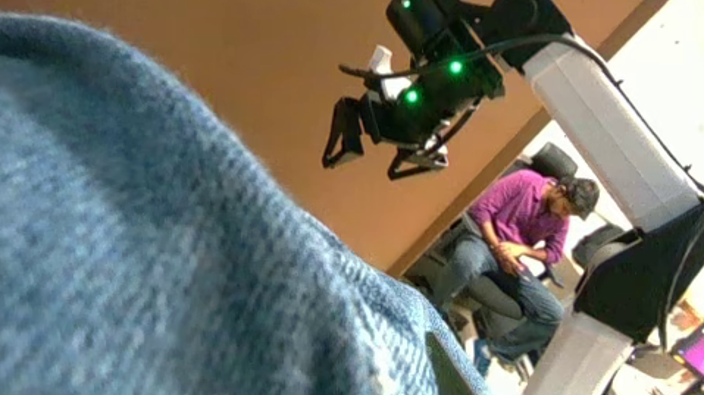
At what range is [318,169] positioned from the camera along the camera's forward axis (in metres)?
0.88

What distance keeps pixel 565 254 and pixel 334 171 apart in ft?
7.24

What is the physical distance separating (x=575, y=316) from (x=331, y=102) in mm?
536

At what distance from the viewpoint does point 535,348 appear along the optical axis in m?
2.71

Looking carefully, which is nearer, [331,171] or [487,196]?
[331,171]

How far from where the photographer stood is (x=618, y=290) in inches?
14.99

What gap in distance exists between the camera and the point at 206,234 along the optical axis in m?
0.07

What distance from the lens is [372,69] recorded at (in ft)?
1.81

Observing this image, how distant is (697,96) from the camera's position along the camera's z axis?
2595mm

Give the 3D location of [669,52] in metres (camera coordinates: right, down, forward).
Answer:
(1.751, -0.803, 2.500)

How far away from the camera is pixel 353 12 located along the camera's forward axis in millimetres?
741

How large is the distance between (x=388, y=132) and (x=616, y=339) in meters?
0.28

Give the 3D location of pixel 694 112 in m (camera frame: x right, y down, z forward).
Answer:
(1.997, -0.497, 2.640)

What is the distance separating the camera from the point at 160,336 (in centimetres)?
6.1

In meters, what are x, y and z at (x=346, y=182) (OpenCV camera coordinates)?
(-0.010, -0.028, 0.894)

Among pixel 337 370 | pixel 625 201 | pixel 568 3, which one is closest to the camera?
pixel 337 370

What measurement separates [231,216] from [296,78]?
0.75 m

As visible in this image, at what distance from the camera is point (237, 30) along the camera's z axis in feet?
2.46

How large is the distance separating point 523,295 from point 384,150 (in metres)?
2.01

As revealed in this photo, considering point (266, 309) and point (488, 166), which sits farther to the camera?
point (488, 166)

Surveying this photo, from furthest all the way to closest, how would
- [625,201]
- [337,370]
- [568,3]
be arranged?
[568,3]
[625,201]
[337,370]

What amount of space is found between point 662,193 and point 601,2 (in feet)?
1.66

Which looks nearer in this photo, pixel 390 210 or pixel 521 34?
pixel 521 34
